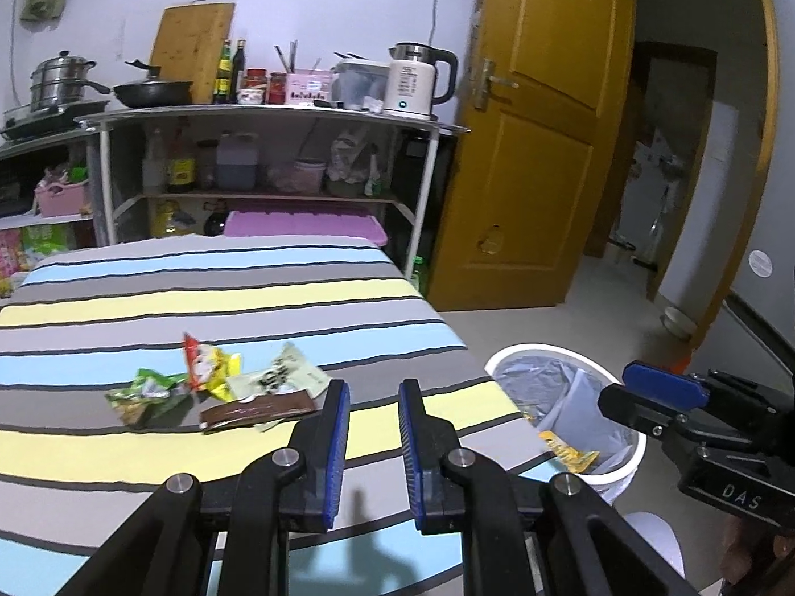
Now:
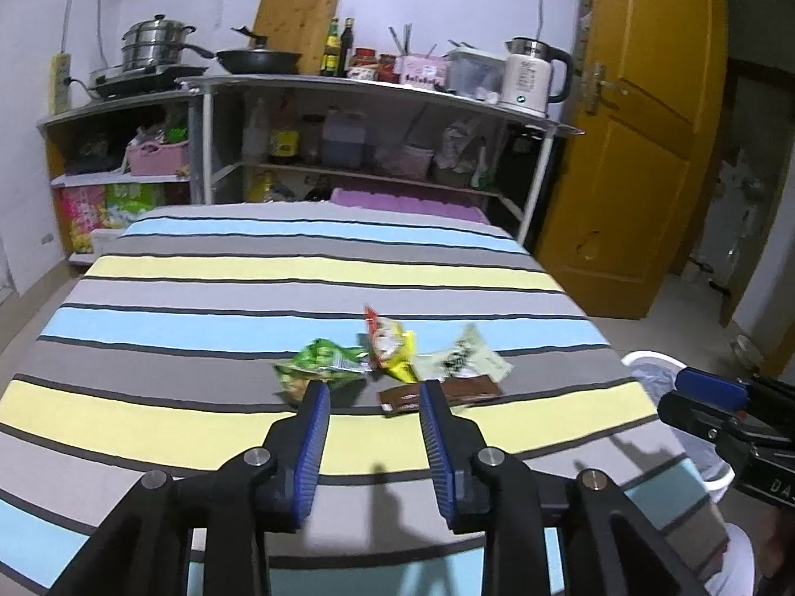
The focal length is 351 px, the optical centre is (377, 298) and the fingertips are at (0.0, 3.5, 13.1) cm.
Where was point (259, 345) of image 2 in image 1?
[113, 377]
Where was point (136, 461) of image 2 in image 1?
[25, 478]
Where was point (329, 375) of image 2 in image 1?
[140, 400]
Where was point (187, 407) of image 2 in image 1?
[57, 433]
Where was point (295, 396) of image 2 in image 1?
[127, 419]
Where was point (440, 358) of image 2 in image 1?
[257, 378]
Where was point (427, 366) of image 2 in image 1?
[243, 386]
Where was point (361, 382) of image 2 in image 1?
[187, 404]
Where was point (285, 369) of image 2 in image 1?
[113, 397]
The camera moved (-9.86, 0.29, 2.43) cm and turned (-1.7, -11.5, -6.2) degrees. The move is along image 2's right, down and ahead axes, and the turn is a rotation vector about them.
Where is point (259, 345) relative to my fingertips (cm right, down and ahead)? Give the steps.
Same point in image 1: (113, 377)
Lens distortion: too large to triangulate
Depth ≈ 26.6 cm
Right of the camera ≈ -9.4 cm
Down from the camera ≈ 3.7 cm
From the fingertips = (right, down, depth) − fingertips = (-9.4, 3.7, 26.6) − (0.0, 3.5, 13.1) = (-9.4, 0.2, 13.5) cm
Is that point where the fingertips would close? no
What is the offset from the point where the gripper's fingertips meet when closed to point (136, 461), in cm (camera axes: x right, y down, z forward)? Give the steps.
Same point in image 1: (25, 478)
Lens distortion: too large to triangulate
Depth ≈ 16.0 cm
Right of the camera ≈ -14.8 cm
Down from the camera ≈ 10.0 cm
From the fingertips = (right, down, depth) − fingertips = (-14.8, 10.0, 16.0) − (0.0, 3.5, 13.1) = (-14.8, 6.5, 2.9) cm
Is that point where the fingertips would close? no
